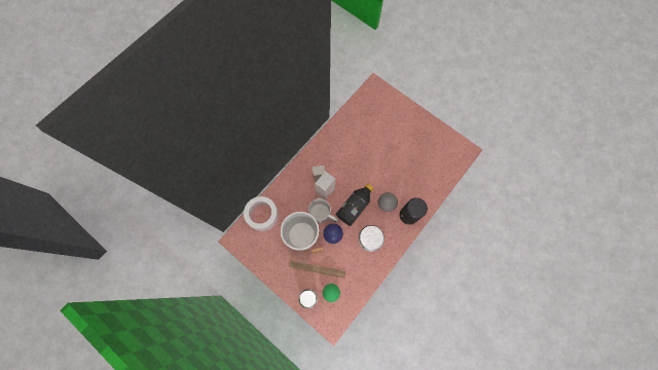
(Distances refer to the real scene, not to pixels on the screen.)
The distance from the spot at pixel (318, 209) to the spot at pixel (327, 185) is 14 cm.
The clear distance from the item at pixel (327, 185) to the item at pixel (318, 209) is 1 cm.
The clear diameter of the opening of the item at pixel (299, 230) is 11 cm.
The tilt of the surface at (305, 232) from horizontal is 1°.
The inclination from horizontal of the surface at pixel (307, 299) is 1°.
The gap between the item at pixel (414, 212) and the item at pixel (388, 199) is 2 cm.
